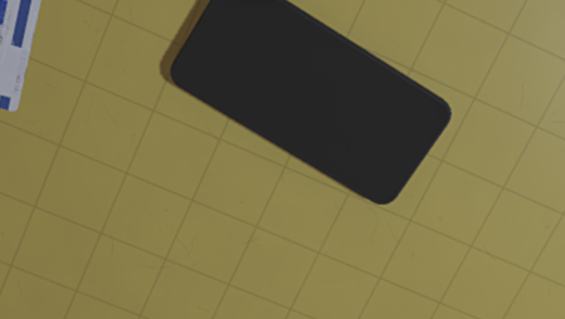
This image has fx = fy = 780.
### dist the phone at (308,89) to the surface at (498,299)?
178mm.

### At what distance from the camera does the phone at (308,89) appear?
426mm.

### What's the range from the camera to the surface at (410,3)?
420mm.

